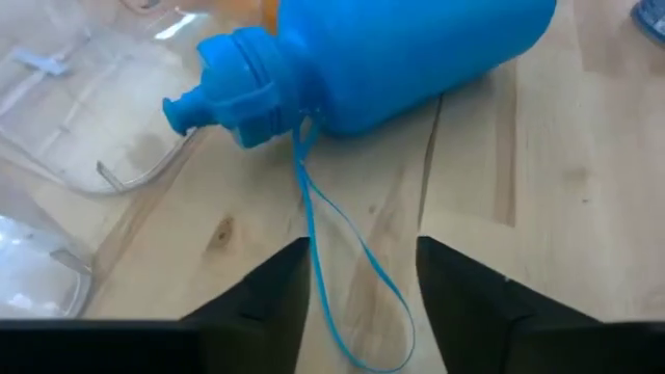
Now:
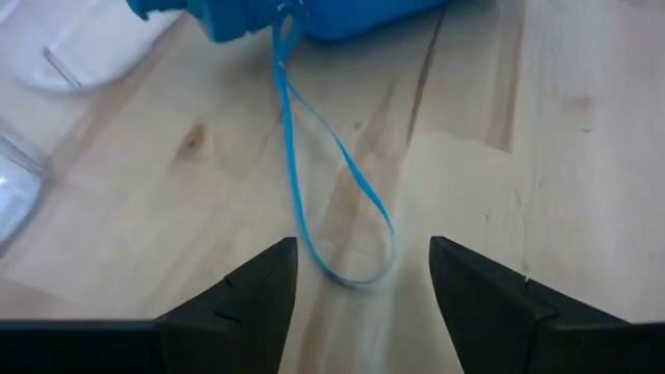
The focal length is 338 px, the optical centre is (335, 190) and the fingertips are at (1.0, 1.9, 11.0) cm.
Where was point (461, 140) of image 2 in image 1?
[468, 218]
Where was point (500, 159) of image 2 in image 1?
[505, 234]
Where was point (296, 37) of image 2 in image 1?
[314, 134]
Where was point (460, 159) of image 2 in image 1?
[469, 237]
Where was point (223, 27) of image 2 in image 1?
[251, 135]
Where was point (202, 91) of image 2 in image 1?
[230, 185]
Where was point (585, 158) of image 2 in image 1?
[587, 229]
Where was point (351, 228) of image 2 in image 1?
[372, 313]
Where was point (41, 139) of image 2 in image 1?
[88, 240]
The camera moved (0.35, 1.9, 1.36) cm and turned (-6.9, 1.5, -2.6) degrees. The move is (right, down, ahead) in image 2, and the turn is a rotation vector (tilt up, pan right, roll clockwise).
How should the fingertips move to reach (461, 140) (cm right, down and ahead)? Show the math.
Match in image 1: (468, 218)
Lens distortion: small
Corrected for the turn = (468, 218) rotated by (6.9, -1.5, 2.6) degrees = (457, 183)
Shift in y = 183 - 140 = 43 px
Pixels from centre = 183 - 190 = -7 px
Depth = (focal length * move down - pixels from centre * move ahead) / shift = (338 * 1.9 - (-7) * 1.36) / 43 = (642.2 - (-9.52)) / 43 = 651.72 / 43 = 15.2 cm
Right of the camera = (x - centre x) * depth / focal length = (461 - 335) * 15.2 / 338 = 5.7 cm
Down from the camera = (y - centre y) * depth / focal length = (140 - 190) * 15.2 / 338 = -2.2 cm
From the fingertips = (right, down, depth) - fingertips = (5.7, -2.2, 15.2) - (1.0, 1.9, 11.0) = (4.7, -4.1, 4.2) cm
Between the fingers? no
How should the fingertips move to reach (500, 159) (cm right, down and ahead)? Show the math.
Match in image 1: (505, 234)
Lens distortion: small
Corrected for the turn = (505, 234) rotated by (6.9, -1.5, 2.6) degrees = (491, 200)
Shift in y = 200 - 159 = 41 px
Pixels from centre = 200 - 190 = 10 px
Depth = (focal length * move down - pixels from centre * move ahead) / shift = (338 * 1.9 - 10 * 1.36) / 41 = (642.2 - 13.6) / 41 = 628.6 / 41 = 15.3 cm
Right of the camera = (x - centre x) * depth / focal length = (500 - 335) * 15.3 / 338 = 7.5 cm
Down from the camera = (y - centre y) * depth / focal length = (159 - 190) * 15.3 / 338 = -1.4 cm
From the fingertips = (right, down, depth) - fingertips = (7.5, -1.4, 15.3) - (1.0, 1.9, 11.0) = (6.5, -3.3, 4.3) cm
Between the fingers? no
